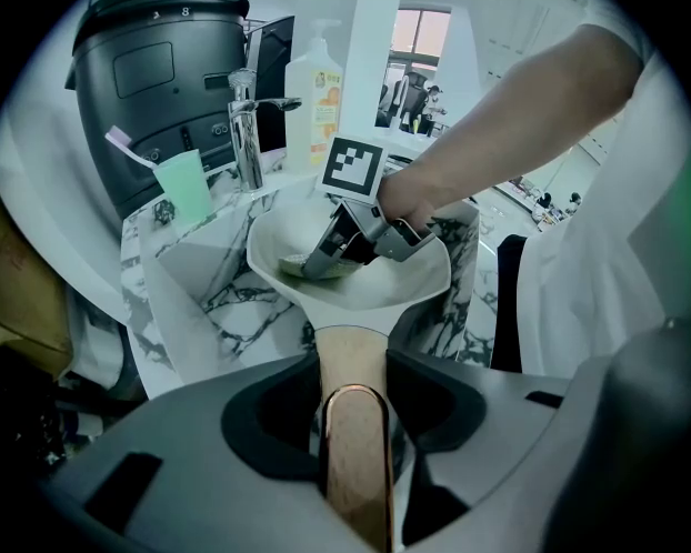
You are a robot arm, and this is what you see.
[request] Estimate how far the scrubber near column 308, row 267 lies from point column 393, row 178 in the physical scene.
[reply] 0.157m.
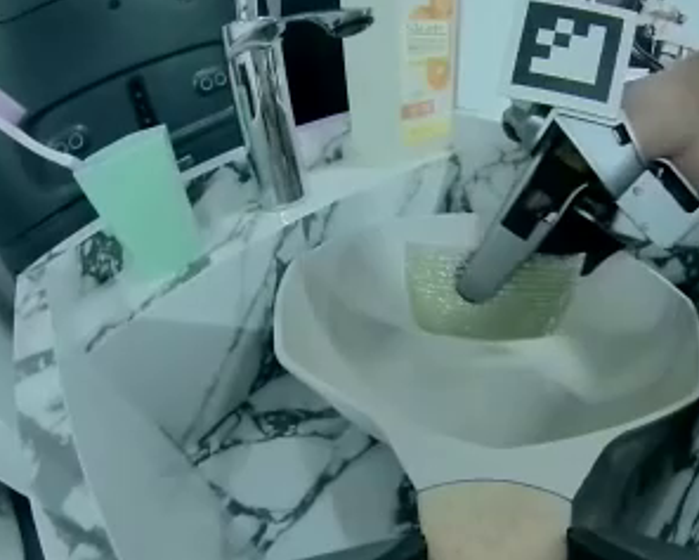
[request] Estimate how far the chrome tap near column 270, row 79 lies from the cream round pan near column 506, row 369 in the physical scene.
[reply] 0.306m.
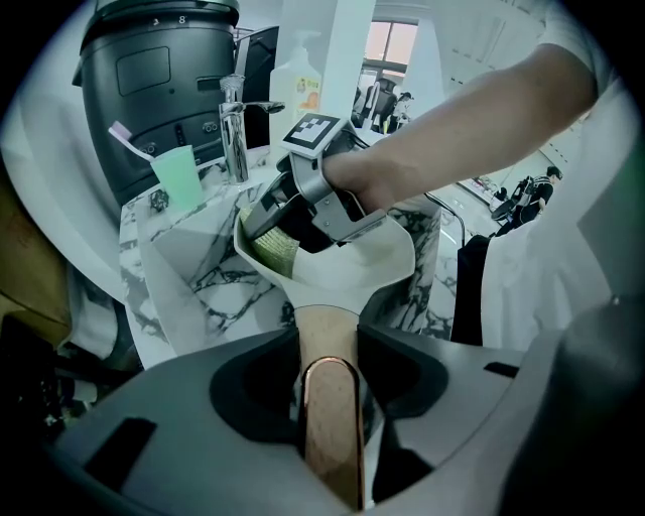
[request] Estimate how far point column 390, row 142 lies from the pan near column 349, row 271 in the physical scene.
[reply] 0.235m.
